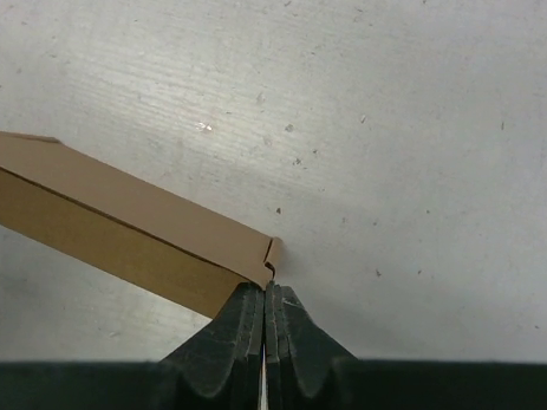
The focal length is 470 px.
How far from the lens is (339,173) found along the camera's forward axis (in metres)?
0.242

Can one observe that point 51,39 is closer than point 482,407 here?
No

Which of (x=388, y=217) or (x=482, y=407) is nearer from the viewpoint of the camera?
(x=482, y=407)

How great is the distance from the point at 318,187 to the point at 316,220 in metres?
0.017

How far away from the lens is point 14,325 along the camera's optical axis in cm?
24.4

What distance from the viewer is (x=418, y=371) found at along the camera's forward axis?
0.104 feet

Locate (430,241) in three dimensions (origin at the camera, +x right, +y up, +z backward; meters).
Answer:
(0.081, -0.019, -0.242)

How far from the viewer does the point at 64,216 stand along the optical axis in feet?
0.530

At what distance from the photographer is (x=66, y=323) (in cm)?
24.4

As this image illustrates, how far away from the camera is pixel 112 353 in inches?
9.60

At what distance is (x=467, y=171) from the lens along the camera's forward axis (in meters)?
0.241

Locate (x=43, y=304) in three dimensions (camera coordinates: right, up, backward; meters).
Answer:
(-0.123, -0.053, -0.244)

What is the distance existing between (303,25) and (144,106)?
0.303 feet

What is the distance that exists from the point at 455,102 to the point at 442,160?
0.100ft

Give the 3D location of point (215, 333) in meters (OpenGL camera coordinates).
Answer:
(-0.012, -0.026, -0.093)

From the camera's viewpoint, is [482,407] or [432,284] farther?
[432,284]

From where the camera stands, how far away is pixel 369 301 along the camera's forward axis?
0.242m

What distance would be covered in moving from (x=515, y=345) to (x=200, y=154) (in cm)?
19.3

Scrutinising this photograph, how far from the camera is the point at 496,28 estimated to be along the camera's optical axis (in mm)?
241

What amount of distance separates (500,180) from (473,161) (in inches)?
0.68

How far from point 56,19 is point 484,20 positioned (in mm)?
224
